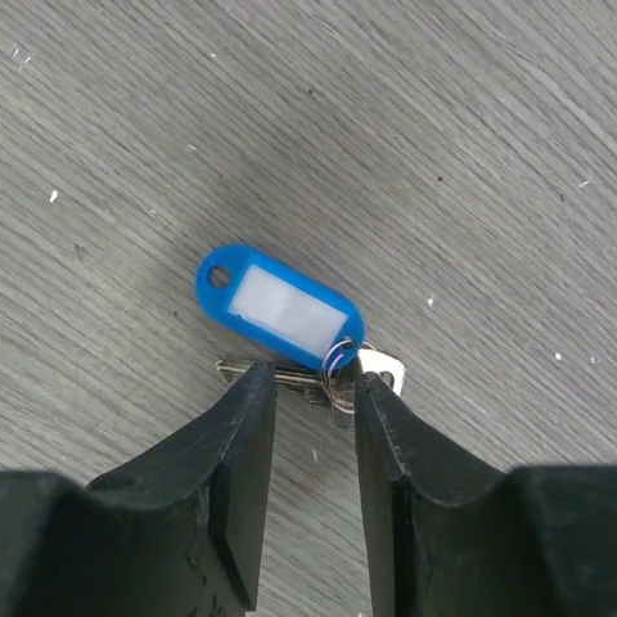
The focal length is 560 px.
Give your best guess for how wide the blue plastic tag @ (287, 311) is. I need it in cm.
2.1
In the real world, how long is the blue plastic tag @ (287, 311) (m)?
0.048
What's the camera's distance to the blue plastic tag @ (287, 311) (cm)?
14.9
